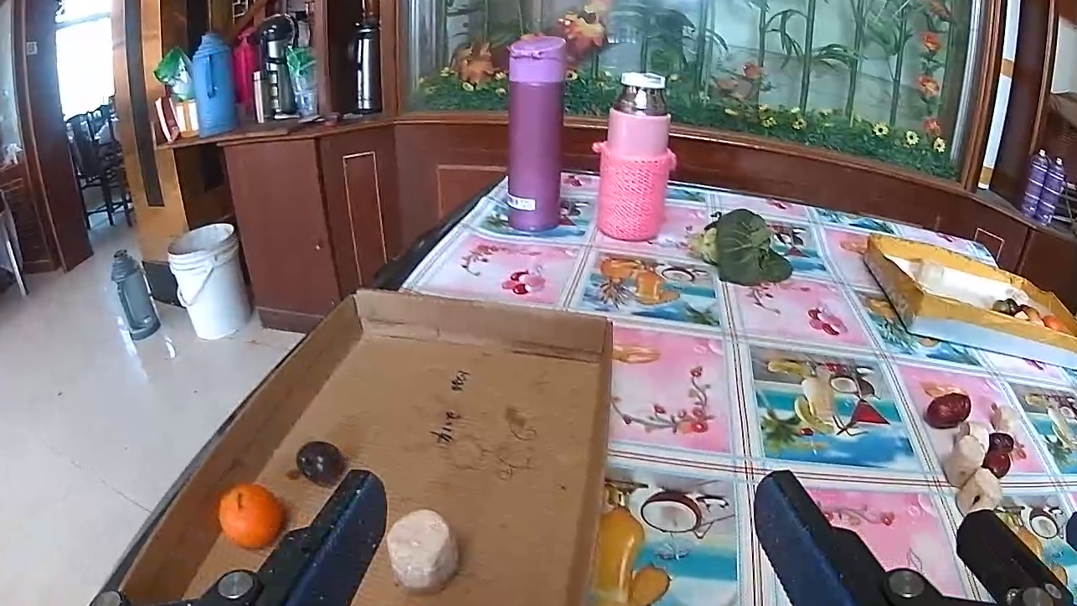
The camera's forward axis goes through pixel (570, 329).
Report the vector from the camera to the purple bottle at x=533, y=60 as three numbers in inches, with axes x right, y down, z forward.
-1.5, -11.3, 19.4
